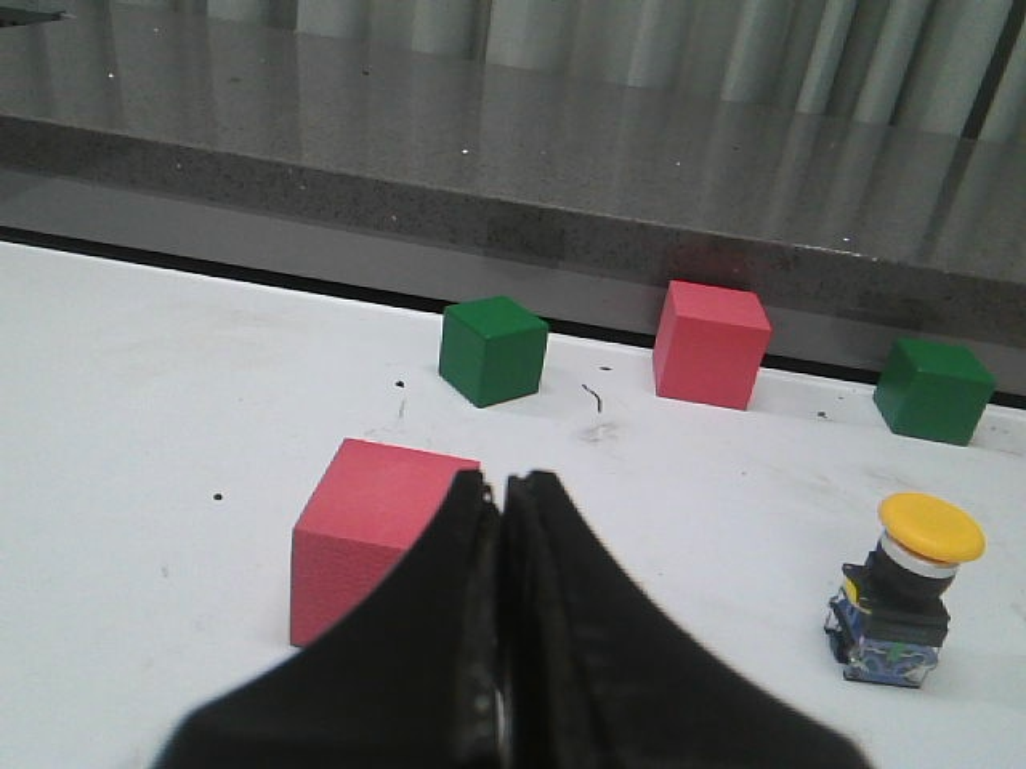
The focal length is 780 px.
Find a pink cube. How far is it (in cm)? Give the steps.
Pixel: (714, 329)
Opposite edges: (702, 403), (721, 287)
Size in pixels = √((721 - 702)² + (403 - 287)²) = 118 px
Real size ≈ 8.1 cm
Distance from the camera = focal length × real size / size in pixels = 780 × 8.1 / 118 = 53.5 cm
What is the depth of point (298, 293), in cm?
58.9
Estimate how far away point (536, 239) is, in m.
0.559
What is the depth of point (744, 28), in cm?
105.8
